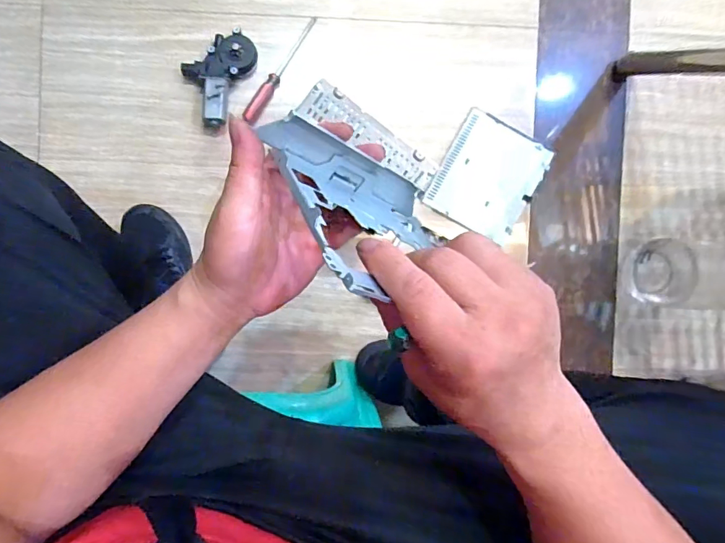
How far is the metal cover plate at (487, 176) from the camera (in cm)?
74.4
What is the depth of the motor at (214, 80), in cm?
72.4
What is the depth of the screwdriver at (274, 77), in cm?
73.7
